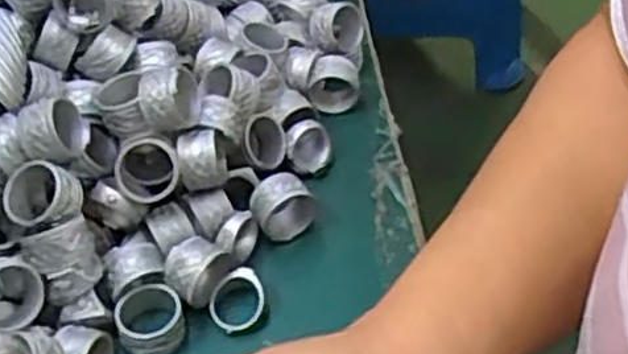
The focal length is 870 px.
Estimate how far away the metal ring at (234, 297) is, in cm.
37.5
